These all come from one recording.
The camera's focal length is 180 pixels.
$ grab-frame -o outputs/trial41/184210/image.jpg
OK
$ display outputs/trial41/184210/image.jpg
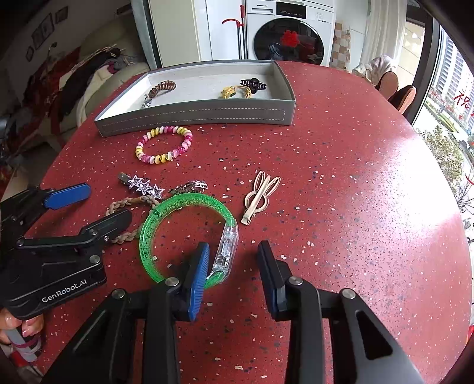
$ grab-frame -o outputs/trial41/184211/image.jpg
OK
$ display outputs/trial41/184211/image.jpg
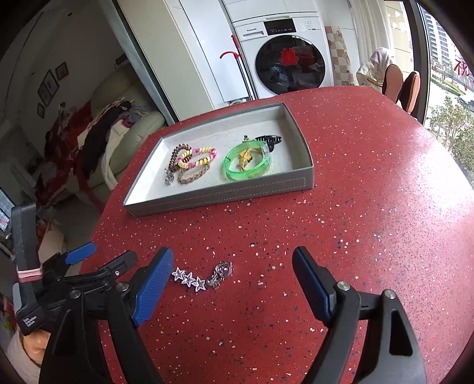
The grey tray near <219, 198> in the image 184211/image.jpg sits 23.6 centimetres from the camera.
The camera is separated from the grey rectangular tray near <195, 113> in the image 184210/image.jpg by 20.2 centimetres.
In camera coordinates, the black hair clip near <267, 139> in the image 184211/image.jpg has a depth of 27.4 centimetres.
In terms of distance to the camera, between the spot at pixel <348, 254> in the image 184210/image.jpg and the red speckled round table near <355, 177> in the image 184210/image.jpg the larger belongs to the red speckled round table near <355, 177> in the image 184210/image.jpg.
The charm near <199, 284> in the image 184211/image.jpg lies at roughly 17.6 centimetres from the camera.
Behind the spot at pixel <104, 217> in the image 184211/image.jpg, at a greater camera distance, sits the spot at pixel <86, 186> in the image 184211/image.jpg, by 68.7 centimetres.
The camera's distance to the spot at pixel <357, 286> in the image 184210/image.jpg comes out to 10.6 centimetres.
